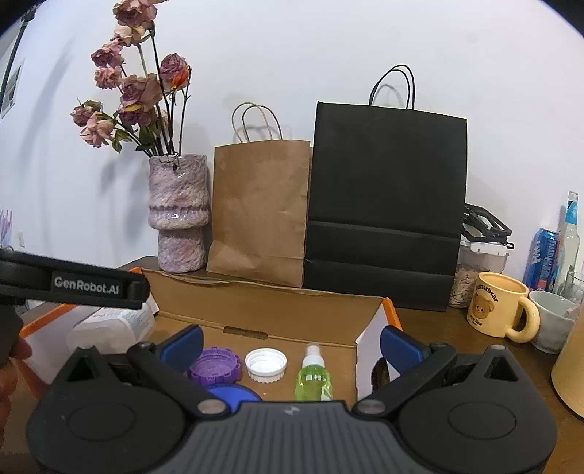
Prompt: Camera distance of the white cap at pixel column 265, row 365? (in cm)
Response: 25.7 centimetres

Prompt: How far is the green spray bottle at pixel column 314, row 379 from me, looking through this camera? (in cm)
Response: 21.9 centimetres

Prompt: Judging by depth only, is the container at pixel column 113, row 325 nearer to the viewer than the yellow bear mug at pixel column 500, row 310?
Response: Yes

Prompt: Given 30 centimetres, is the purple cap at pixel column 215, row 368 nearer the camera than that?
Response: Yes

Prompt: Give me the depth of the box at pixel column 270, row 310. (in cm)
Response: 32.3 centimetres

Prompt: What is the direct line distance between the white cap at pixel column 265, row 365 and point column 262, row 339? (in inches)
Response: 2.8 inches

